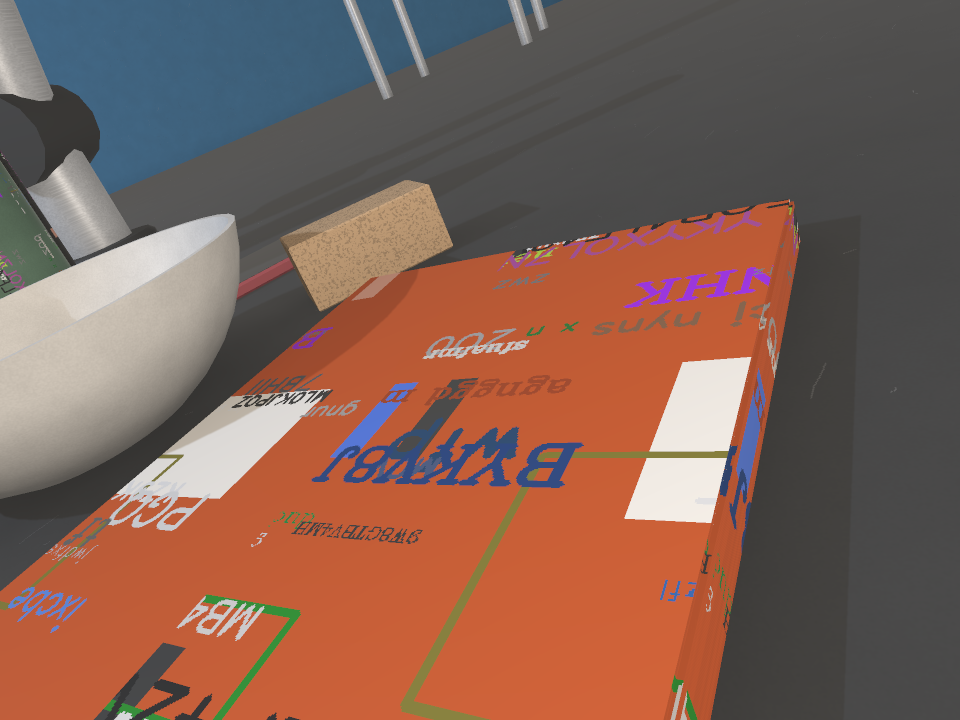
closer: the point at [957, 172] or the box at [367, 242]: the point at [957, 172]
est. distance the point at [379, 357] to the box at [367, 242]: 131 millimetres
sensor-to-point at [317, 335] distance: 259 millimetres
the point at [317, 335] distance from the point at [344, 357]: 35 millimetres
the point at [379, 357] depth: 218 millimetres
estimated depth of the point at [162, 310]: 232 millimetres
